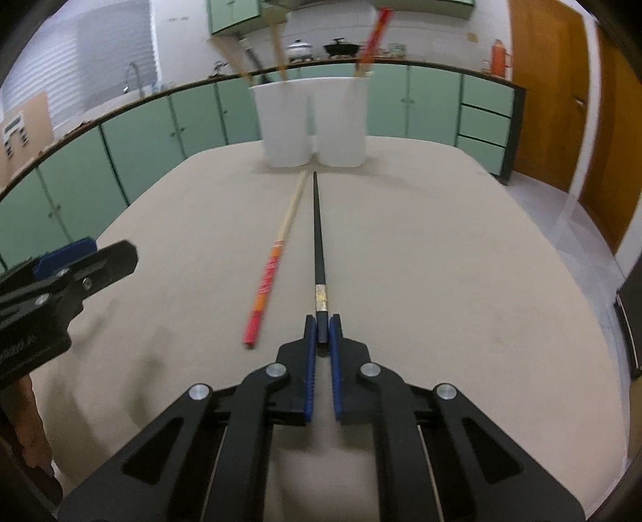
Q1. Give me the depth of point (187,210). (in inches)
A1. About 10.1 inches from the camera.

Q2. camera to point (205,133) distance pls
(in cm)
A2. About 142.9 centimetres.

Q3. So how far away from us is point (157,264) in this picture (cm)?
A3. 18.7 centimetres.

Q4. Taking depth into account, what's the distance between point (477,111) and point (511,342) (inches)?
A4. It comes to 68.0 inches.

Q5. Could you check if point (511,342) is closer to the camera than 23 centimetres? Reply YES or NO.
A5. YES

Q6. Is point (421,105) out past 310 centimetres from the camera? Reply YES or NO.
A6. NO

